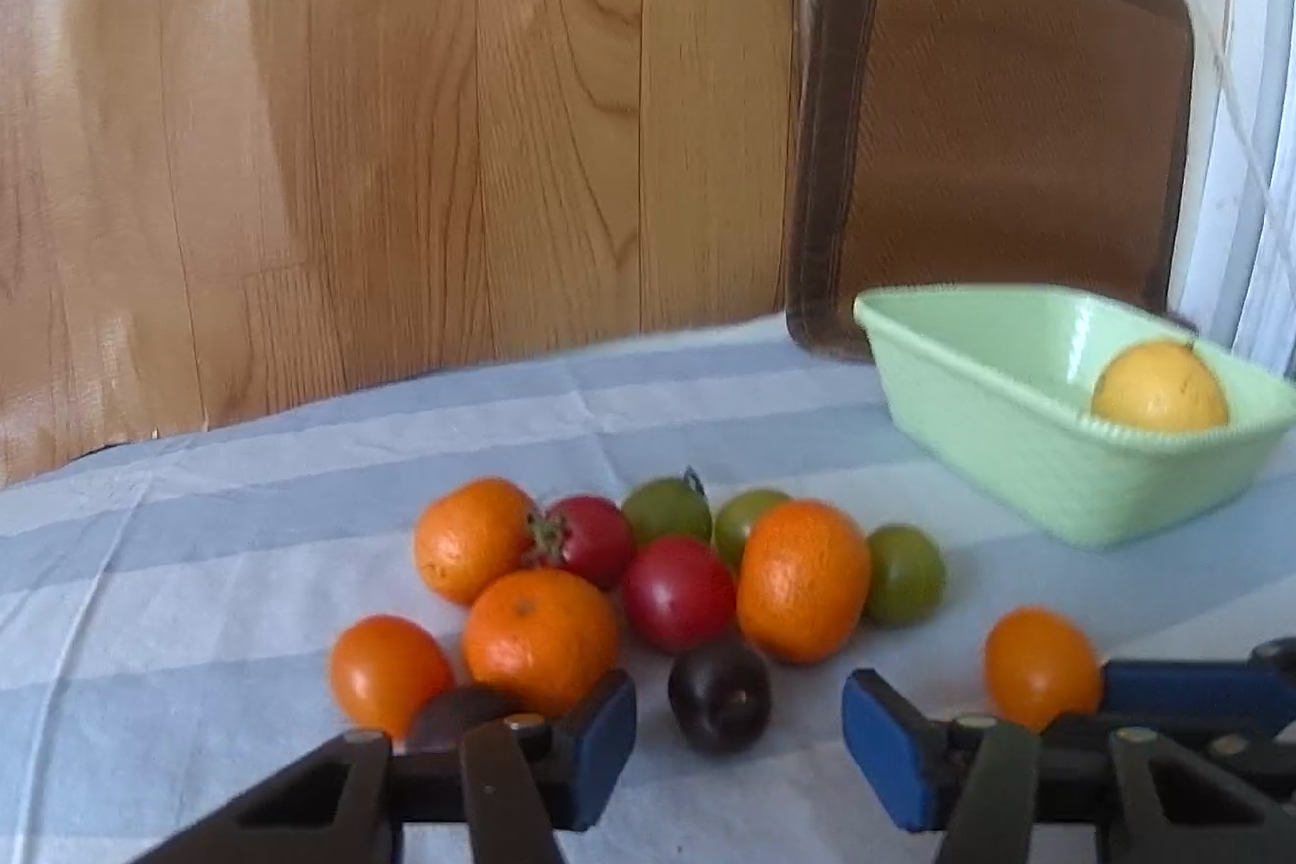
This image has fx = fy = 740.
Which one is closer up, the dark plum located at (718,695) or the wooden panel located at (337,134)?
Going with the dark plum.
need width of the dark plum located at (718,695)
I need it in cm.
About 2.3 cm.
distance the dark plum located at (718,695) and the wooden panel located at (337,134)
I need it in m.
It comes to 0.345 m.
